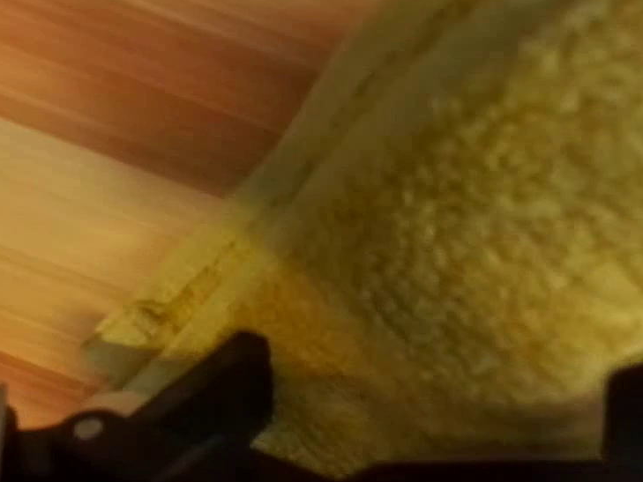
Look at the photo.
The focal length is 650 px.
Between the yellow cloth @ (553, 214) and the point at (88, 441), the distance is 0.081 m.
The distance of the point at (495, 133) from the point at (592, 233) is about 0.023 m.
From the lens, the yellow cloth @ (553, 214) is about 0.107 m away.
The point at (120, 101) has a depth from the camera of 0.123 m.
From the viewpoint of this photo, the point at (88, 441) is 0.096 m away.
